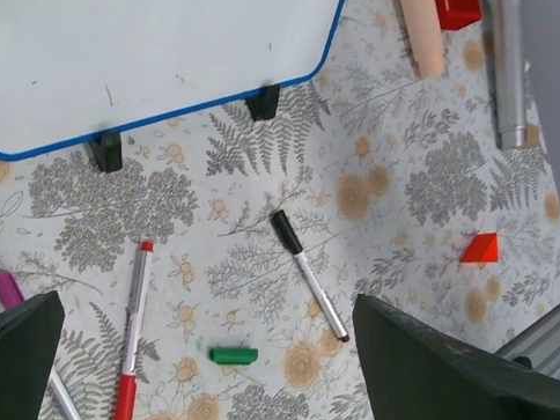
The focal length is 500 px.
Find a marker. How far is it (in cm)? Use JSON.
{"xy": [279, 219], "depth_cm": 44.2}
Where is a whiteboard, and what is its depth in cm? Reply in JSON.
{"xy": [109, 45], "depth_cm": 31.2}
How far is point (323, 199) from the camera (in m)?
0.478
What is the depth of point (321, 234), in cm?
47.4
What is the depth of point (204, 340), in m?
0.408
